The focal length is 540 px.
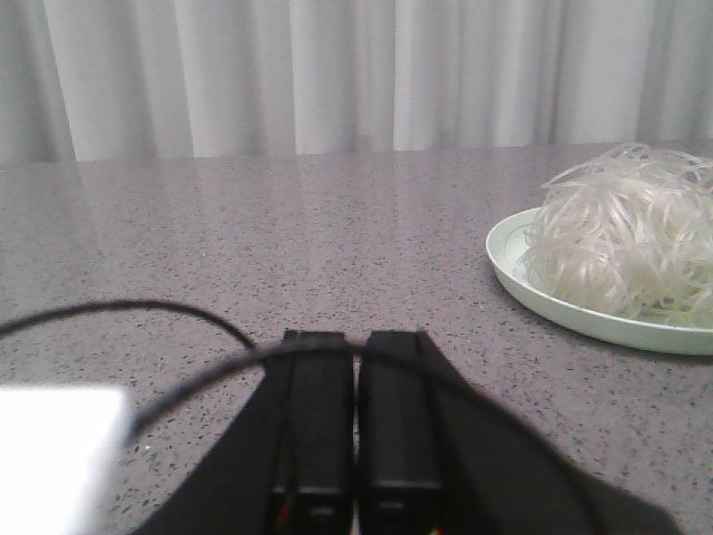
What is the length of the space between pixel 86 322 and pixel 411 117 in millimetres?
472

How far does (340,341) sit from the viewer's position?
104 mm

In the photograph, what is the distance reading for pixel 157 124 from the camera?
0.727 meters

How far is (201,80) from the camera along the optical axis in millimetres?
675

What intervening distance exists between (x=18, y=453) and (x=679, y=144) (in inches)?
29.58

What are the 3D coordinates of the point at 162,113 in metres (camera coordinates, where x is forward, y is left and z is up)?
(0.717, 0.255, 0.169)

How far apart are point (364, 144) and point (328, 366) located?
64.9cm

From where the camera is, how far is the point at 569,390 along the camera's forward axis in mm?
247

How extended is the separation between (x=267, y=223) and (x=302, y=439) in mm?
398

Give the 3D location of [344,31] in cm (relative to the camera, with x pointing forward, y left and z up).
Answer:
(67.0, 1.5, 25.8)

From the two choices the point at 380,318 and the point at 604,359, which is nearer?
the point at 604,359

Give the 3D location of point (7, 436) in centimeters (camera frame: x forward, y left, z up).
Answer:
(8.1, 5.2, -2.9)

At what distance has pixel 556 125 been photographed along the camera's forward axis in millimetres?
715

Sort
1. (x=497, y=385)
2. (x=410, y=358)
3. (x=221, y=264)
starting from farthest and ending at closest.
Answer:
(x=221, y=264) → (x=497, y=385) → (x=410, y=358)

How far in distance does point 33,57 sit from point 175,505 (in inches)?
30.26

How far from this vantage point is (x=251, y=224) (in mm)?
468

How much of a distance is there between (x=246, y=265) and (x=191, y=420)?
6.29 inches

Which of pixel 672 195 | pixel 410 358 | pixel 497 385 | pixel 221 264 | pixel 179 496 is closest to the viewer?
pixel 179 496

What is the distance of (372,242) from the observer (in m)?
0.419

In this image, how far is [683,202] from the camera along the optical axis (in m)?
0.288

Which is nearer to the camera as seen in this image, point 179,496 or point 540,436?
point 179,496

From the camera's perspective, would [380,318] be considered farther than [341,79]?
No

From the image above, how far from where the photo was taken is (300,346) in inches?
3.97
